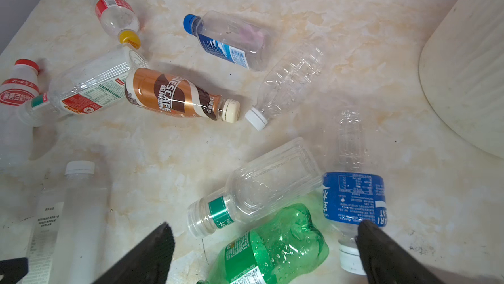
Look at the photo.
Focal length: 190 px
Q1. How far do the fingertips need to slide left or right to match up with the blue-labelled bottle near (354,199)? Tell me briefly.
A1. 89 millimetres to the right, roughly.

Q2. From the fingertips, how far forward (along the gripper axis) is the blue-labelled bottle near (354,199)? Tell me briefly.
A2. Roughly 78 millimetres ahead of the tips.

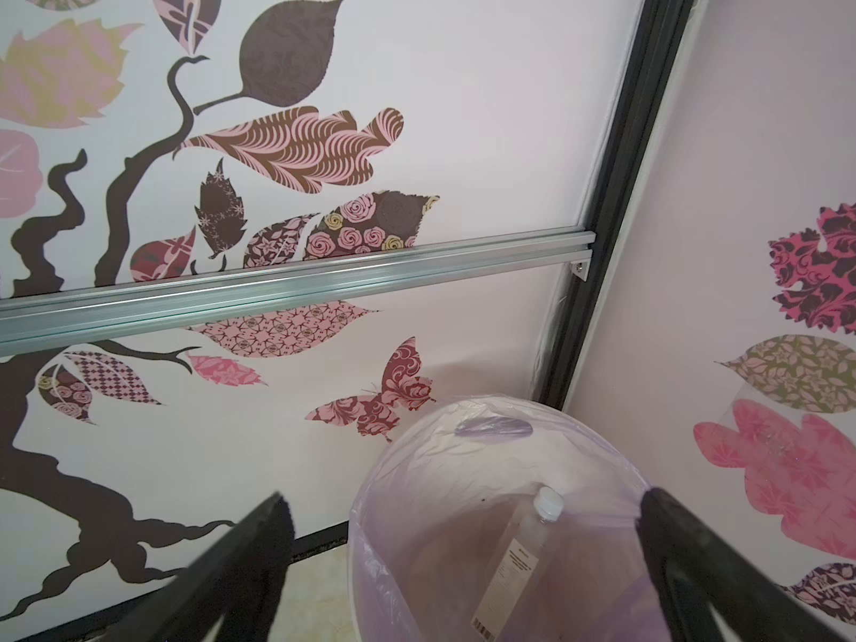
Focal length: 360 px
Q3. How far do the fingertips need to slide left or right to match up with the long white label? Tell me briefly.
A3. 58 millimetres to the right, roughly.

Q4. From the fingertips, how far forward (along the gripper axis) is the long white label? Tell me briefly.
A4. Roughly 192 millimetres ahead of the tips.

